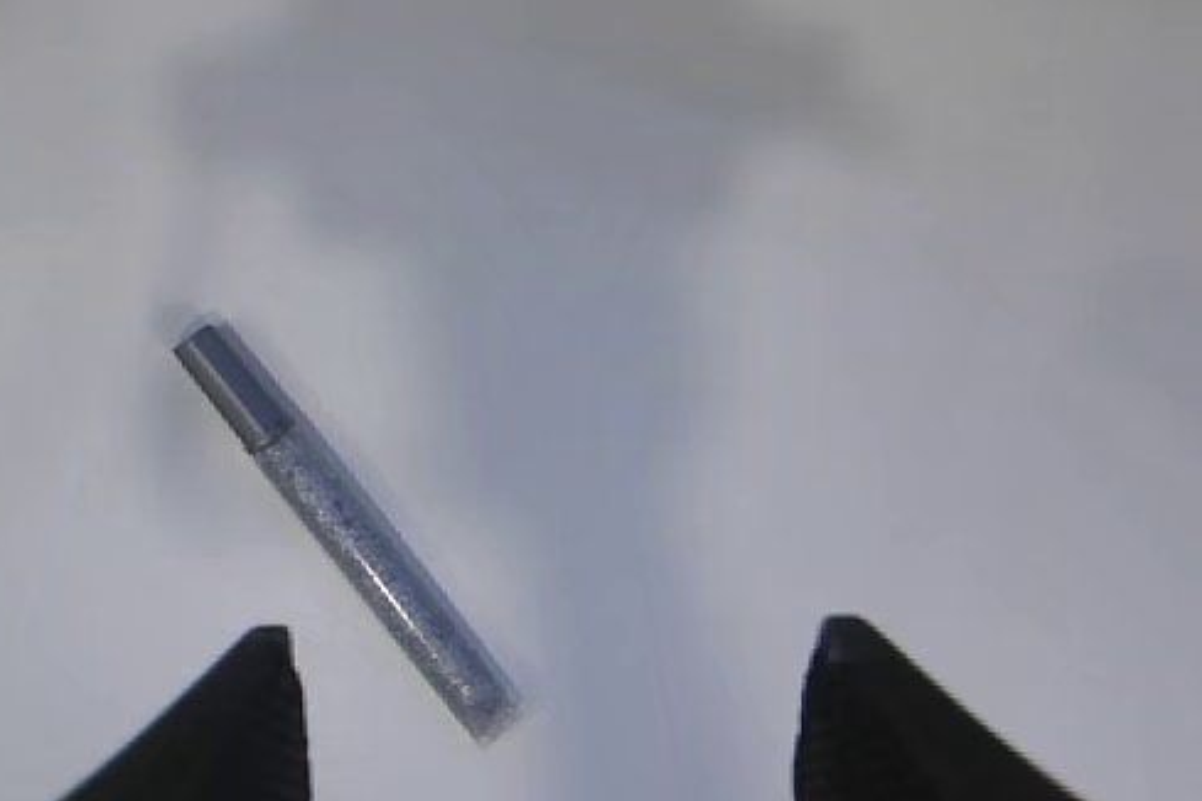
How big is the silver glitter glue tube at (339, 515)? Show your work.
Physical span ≈ 13.0 cm
Endpoints: (195, 330), (505, 727)
Span in the image = sqrt((505 - 195)^2 + (727 - 330)^2) = 504 px
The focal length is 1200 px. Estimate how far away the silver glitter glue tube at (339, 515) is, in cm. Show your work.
Depth = focal length * physical span / span in the image = 1200 * 13.0 / 504 = 31.0 cm
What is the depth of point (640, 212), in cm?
31.7
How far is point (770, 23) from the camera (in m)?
0.317
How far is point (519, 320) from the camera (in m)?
0.316
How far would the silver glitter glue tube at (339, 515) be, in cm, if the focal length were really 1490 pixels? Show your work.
Depth = focal length * physical span / span in the image = 1490 * 13.0 / 504 = 38.4 cm
